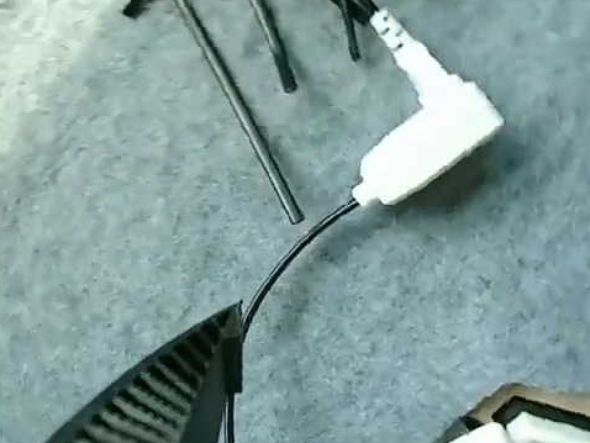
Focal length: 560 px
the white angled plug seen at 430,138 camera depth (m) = 0.189
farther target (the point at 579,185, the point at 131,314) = point at 131,314
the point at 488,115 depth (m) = 0.186
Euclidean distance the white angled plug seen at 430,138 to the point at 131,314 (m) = 0.145
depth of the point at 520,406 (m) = 0.211
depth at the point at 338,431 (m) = 0.232
